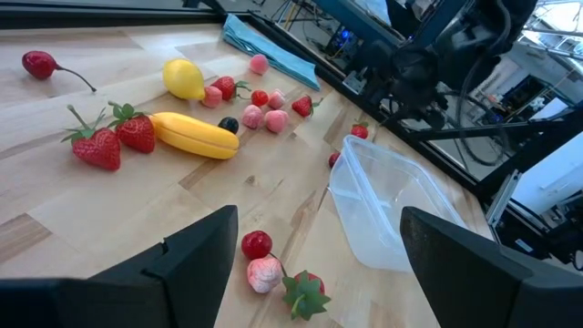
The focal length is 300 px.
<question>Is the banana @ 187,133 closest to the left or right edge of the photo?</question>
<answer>left</answer>
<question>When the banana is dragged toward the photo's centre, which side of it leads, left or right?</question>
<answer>right</answer>
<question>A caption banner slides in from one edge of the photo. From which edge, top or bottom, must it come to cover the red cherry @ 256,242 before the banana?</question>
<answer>bottom</answer>
